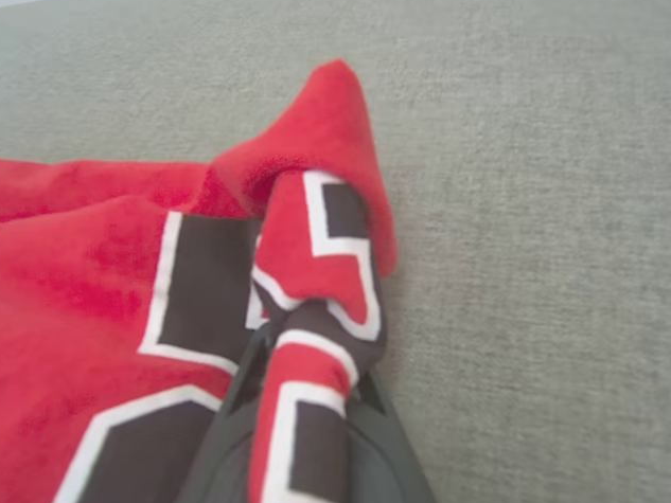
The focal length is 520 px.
the surface at 403,45 z distance from camera - 20cm.
direct distance the surface at 499,74–the surface at 492,143 - 4cm.
the surface at 492,143 camera range - 15cm.
spatial distance the surface at 534,299 to the surface at 447,11 - 14cm.
nearest to cam (the surface at 534,299|the surface at 171,56) - The surface at 534,299.
the surface at 447,11 range from camera - 21cm.
deeper object, the surface at 78,109 vs the surface at 499,74 - The surface at 78,109.
